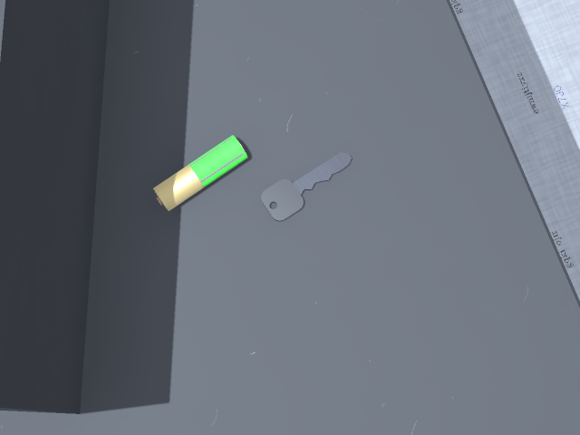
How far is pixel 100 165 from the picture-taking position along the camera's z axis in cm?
67.8

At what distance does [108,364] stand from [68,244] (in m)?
0.09

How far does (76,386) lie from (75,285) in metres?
0.05

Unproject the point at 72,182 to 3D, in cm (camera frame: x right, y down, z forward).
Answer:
(-10.2, -1.6, 61.0)

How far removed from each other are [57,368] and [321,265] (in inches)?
5.95

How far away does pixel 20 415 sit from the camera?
657 millimetres

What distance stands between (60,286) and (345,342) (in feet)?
0.51

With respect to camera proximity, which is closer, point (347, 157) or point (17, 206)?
point (17, 206)

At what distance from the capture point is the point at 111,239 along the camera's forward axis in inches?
26.43

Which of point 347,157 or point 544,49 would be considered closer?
point 347,157

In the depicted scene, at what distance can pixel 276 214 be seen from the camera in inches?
26.37

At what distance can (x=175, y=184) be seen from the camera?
26.04 inches

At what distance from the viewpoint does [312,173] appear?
2.210ft

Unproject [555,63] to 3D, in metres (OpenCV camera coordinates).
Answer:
(0.331, -0.191, 1.610)

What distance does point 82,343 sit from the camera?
65.4cm

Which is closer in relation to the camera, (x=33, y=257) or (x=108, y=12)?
(x=33, y=257)

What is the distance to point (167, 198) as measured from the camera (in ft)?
2.17

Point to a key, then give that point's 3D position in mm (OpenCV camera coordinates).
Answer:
[294,191], at (2, -13, 672)
